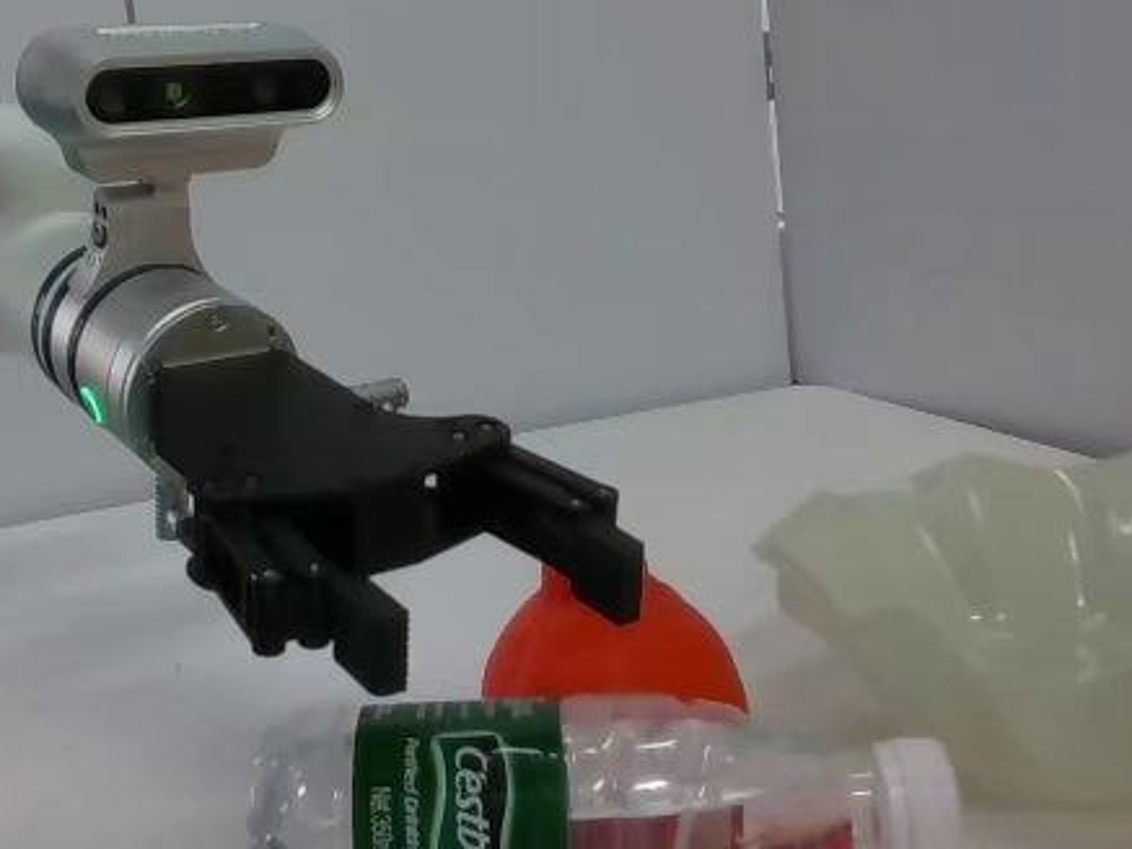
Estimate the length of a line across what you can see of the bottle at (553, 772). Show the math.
Actual size: about 17.3 cm
Edges: (257, 772), (951, 772)
Size in the image = 951 - 257 = 694 px
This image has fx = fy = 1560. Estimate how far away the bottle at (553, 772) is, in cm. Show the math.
Distance from the camera = focal length * actual size / size in the image = 1560 * 17.3 / 694 = 38.9 cm
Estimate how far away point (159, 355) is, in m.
0.47
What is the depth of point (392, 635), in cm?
35.7
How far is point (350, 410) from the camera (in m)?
0.44
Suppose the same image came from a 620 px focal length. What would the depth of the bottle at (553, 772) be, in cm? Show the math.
Distance from the camera = focal length * actual size / size in the image = 620 * 17.3 / 694 = 15.5 cm
